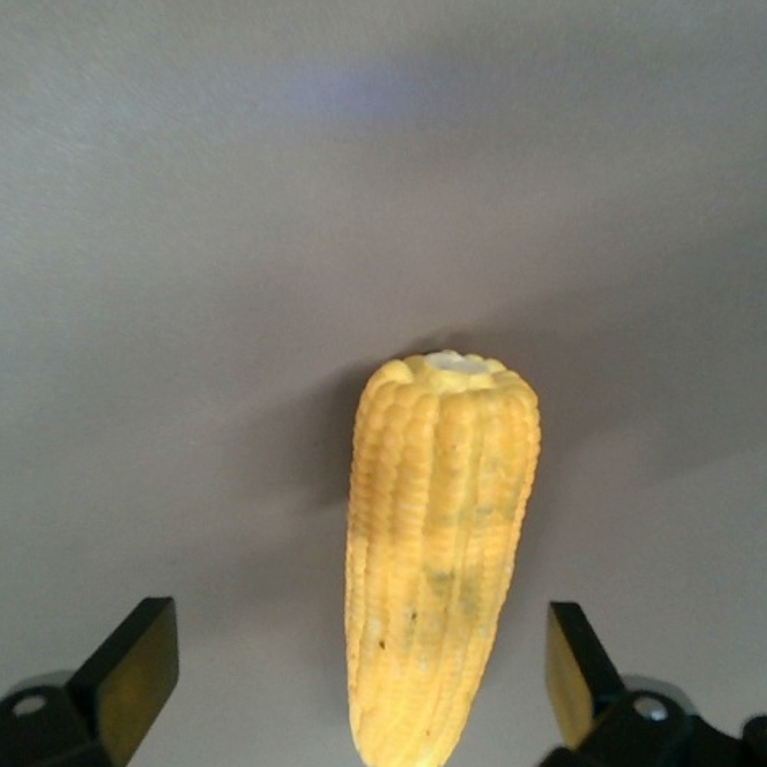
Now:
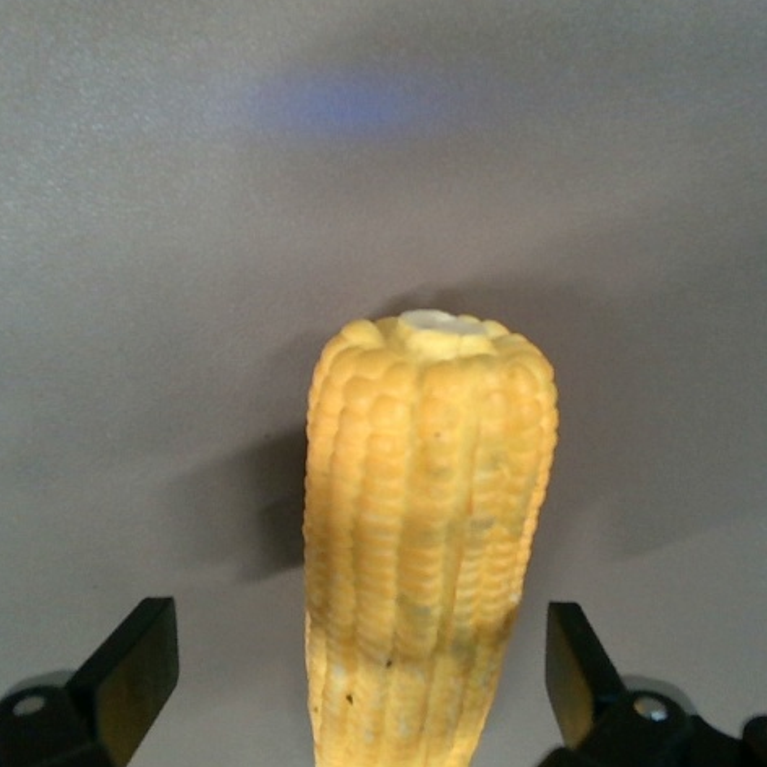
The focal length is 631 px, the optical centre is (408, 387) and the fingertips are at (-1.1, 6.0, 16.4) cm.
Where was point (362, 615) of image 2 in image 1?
[394, 579]
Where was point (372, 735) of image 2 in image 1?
[399, 673]
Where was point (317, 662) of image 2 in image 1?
[357, 618]
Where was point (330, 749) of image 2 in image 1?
[365, 687]
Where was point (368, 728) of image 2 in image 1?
[395, 668]
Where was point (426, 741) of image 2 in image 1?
[440, 679]
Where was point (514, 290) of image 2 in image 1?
[510, 333]
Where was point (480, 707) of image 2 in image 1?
[482, 653]
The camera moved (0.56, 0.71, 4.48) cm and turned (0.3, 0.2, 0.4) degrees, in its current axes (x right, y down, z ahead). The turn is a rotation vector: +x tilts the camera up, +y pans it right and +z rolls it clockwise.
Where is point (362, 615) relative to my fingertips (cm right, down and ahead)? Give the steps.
In image 1: (394, 579)
Lens distortion: small
Corrected for the turn = (394, 579) rotated by (-0.3, -0.2, -0.4) degrees = (393, 583)
Disparity in y = 583 - 615 = -32 px
Pixels from centre = 583 - 387 = 196 px
Depth = (focal length × move down - pixels from centre × move ahead) / disparity = (631 × 0.71 - 196 × 4.48) / (-32) = (448.01 - 878.08) / (-32) = -430.07 / (-32) = 13.4 cm
Right of the camera = (x - centre x) × depth / focal length = (362 - 408) × 13.4 / 631 = -1.0 cm
Down from the camera = (y - centre y) × depth / focal length = (615 - 387) × 13.4 / 631 = 4.8 cm
Offset = (right, down, depth) - fingertips = (-1.0, 4.8, 13.4) - (-1.1, 6.0, 16.4) = (0.1, -1.2, -3.0) cm
If I closed now, would that point be between the fingertips? maybe
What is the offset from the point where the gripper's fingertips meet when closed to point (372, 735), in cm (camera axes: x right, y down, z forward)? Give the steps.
In image 1: (399, 673)
Lens distortion: small
Corrected for the turn = (399, 673) rotated by (-0.3, -0.2, -0.4) degrees = (399, 677)
Disparity in y = 677 - 735 = -58 px
Pixels from centre = 677 - 387 = 290 px
Depth = (focal length × move down - pixels from centre × move ahead) / disparity = (631 × 0.71 - 290 × 4.48) / (-58) = (448.01 - 1299.2) / (-58) = -851.19 / (-58) = 14.7 cm
Right of the camera = (x - centre x) × depth / focal length = (372 - 408) × 14.7 / 631 = -0.8 cm
Down from the camera = (y - centre y) × depth / focal length = (735 - 387) × 14.7 / 631 = 8.1 cm
Offset = (right, down, depth) - fingertips = (-0.8, 8.1, 14.7) - (-1.1, 6.0, 16.4) = (0.3, 2.1, -1.7) cm
If I closed now, would that point be between the fingertips? no
